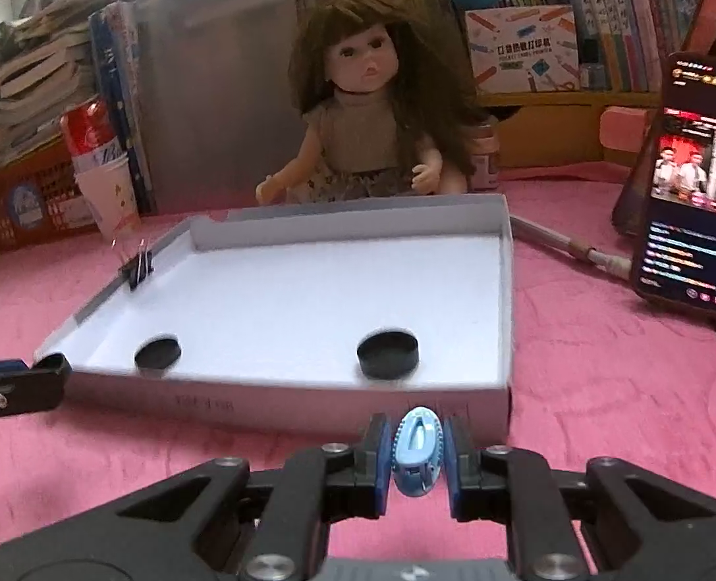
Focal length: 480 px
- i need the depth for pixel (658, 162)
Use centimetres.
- 25.9 centimetres
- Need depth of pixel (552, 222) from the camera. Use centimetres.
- 40.0 centimetres
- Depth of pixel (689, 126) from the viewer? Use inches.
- 9.7 inches
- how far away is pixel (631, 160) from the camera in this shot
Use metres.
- 0.452 metres
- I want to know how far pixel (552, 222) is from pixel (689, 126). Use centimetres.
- 16.6 centimetres
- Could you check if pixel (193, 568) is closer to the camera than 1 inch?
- No
